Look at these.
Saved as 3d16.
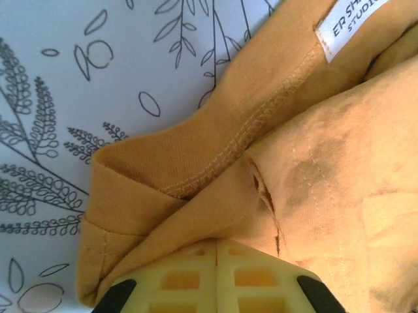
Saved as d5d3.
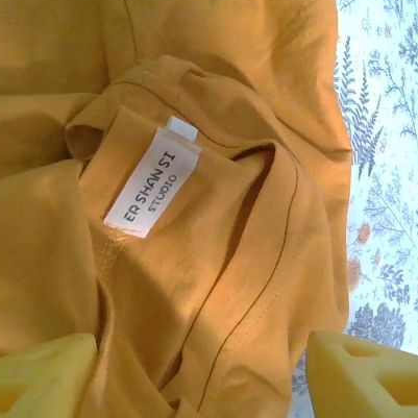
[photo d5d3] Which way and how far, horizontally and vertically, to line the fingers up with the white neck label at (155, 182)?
left 2 centimetres, up 2 centimetres
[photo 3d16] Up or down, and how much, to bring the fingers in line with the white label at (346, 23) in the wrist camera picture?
up 8 centimetres
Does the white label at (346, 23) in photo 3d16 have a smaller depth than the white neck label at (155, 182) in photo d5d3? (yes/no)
yes
